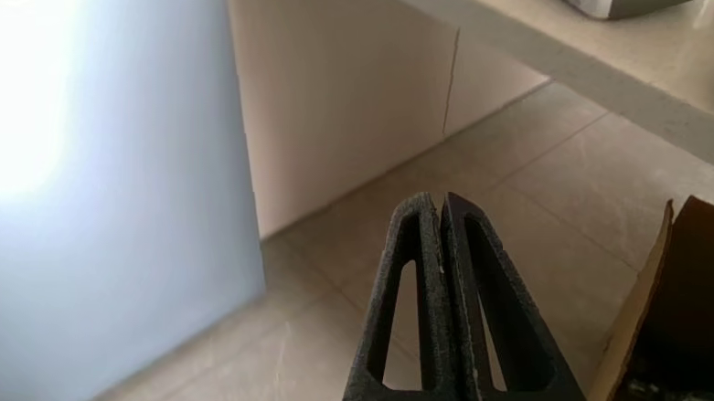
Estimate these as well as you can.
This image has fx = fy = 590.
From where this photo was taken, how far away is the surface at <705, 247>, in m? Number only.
1.120
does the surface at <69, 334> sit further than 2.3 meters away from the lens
no
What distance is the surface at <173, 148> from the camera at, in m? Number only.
0.993
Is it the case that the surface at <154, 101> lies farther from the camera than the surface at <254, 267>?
no
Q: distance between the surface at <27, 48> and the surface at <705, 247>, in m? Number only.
1.181
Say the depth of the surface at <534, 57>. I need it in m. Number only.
0.588
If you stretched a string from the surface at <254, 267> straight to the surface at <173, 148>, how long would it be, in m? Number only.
0.393
